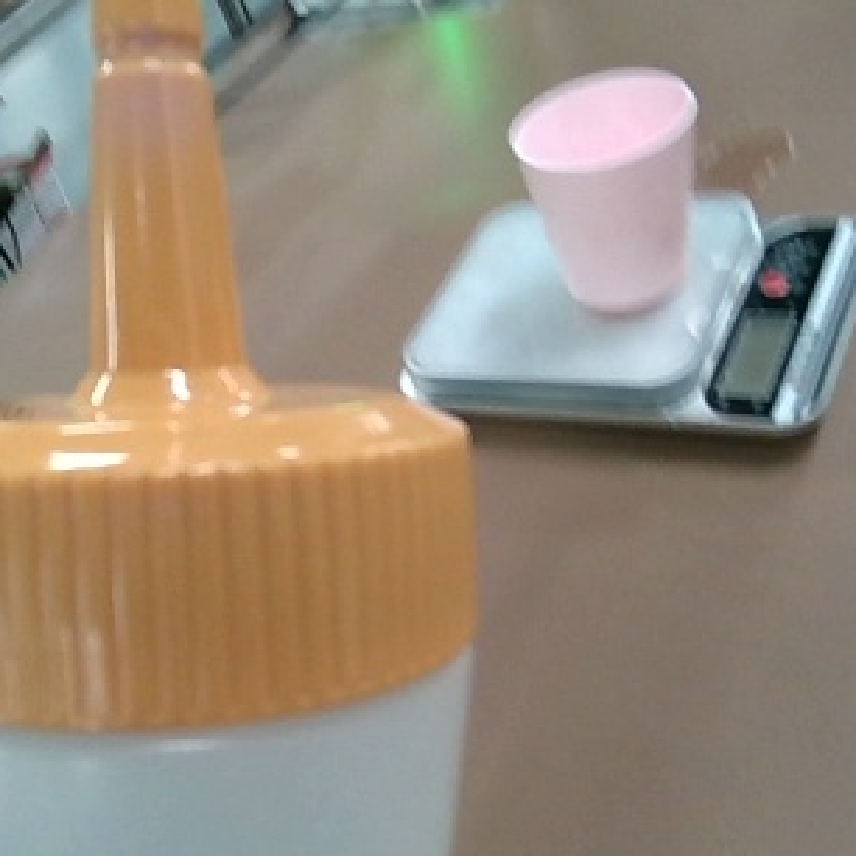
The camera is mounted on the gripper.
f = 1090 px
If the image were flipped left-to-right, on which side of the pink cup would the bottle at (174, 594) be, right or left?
right
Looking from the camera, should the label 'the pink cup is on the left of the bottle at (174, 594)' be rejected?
yes
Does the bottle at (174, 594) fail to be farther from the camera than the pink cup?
yes
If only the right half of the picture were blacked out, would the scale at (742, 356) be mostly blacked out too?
yes
